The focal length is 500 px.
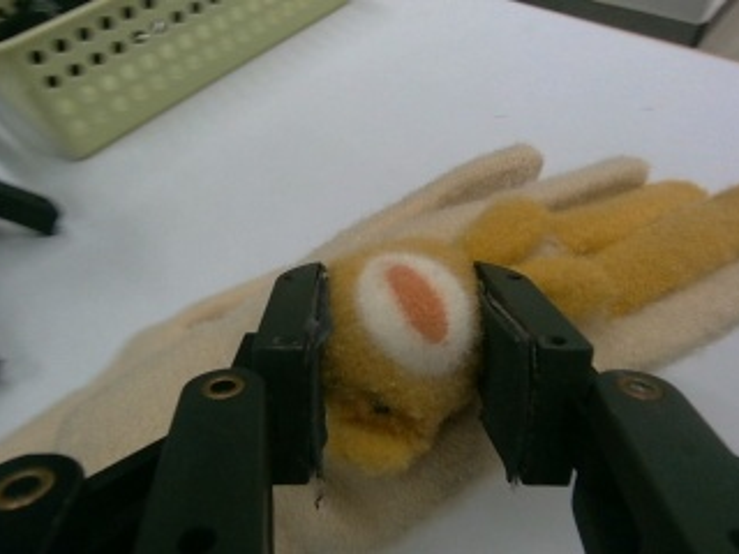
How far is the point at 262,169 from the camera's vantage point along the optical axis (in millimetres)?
301

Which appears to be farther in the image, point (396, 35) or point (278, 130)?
point (396, 35)

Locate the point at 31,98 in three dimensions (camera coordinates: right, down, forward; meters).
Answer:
(-0.196, -0.104, 0.283)

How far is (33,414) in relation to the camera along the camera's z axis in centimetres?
21.5

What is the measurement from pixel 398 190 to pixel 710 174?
0.540ft

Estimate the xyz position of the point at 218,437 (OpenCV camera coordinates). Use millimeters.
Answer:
(-18, 19, 59)

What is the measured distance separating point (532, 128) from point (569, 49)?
0.10m

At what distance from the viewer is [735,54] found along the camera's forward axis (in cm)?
134.7

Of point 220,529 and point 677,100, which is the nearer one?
point 220,529

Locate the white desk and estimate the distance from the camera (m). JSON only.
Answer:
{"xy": [248, 151], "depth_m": 0.314}

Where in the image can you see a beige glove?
[670,324]

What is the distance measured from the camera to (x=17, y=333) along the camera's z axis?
24.3 centimetres

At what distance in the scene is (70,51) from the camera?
0.940 feet

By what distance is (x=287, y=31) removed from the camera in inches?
15.51

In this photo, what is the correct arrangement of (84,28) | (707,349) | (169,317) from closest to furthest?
(707,349) → (169,317) → (84,28)

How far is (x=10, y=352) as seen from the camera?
0.24m

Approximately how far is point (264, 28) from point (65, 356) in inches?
10.90

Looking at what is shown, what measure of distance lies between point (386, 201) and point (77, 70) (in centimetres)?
20.6

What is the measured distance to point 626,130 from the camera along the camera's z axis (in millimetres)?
296
